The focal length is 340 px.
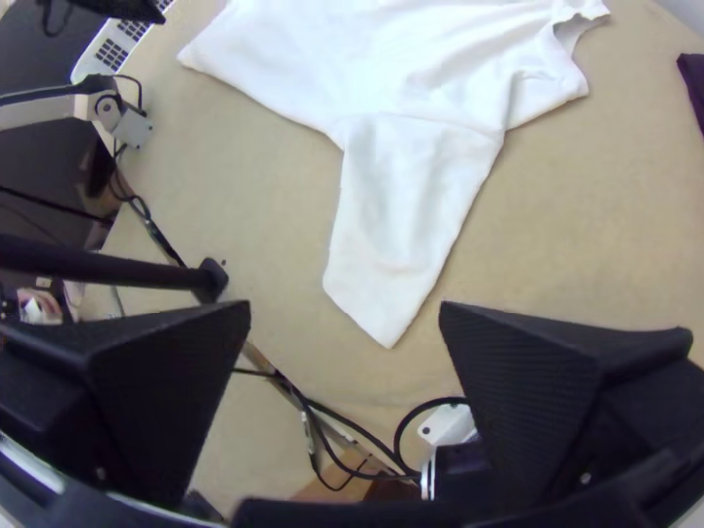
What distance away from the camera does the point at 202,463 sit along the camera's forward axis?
381 millimetres

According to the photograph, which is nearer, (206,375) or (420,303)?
(206,375)

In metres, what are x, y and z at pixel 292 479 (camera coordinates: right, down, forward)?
(-0.069, 0.264, 0.342)

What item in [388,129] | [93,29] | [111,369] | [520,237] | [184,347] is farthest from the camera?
[93,29]

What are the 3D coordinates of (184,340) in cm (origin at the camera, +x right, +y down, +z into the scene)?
(-4.0, 2.0, 7.3)

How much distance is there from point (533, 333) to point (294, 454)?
0.364m

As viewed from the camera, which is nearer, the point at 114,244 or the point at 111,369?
the point at 111,369

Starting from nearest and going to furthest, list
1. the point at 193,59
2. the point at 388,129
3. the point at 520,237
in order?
the point at 520,237
the point at 388,129
the point at 193,59

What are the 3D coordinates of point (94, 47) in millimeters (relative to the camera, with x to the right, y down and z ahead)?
(-851, -673, 673)

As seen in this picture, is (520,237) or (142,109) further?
(142,109)

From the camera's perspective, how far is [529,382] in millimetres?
65

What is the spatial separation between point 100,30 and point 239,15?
744mm

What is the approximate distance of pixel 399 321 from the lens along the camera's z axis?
311mm

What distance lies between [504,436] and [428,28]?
0.429 m

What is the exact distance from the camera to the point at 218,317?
0.295 feet

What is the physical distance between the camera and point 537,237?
0.289 metres

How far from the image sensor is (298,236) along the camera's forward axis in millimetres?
364

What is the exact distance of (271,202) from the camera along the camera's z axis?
1.241 feet

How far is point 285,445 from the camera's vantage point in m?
0.348

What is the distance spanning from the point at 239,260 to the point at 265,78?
0.250m

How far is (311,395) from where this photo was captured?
34.4 centimetres

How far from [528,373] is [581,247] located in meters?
0.281

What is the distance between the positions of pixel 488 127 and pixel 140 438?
1.178 ft
